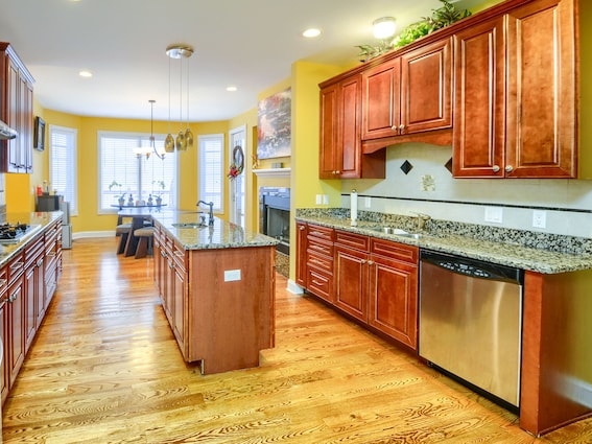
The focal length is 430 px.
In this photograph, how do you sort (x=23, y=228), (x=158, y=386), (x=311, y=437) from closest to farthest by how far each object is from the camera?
(x=311, y=437) < (x=158, y=386) < (x=23, y=228)

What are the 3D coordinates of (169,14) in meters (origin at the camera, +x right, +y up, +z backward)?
(-1.04, 1.71, -3.47)

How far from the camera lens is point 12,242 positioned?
2646 mm

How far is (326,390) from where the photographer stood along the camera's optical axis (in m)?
2.68

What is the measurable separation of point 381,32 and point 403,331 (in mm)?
2464

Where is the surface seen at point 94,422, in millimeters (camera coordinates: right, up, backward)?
(-1075, -1069, -2237)

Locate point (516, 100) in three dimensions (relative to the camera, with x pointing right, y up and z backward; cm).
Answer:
(131, 72, -258)

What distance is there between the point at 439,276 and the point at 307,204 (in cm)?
229

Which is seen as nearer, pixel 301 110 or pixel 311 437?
pixel 311 437

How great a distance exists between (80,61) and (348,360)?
4367 mm

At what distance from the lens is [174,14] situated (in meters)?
3.47

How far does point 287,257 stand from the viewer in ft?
17.7

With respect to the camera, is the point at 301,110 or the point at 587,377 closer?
the point at 587,377

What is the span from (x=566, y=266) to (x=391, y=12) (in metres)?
2.36

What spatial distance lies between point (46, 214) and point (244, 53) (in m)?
2.93

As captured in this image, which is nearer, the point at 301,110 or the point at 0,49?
the point at 0,49

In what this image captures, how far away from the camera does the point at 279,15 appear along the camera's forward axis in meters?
3.48

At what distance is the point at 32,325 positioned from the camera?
10.2 ft

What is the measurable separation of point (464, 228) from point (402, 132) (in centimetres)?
92

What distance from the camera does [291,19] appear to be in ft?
11.7

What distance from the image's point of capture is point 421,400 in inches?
101

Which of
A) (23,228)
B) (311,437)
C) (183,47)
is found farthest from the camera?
(183,47)

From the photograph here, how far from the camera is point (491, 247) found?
109 inches
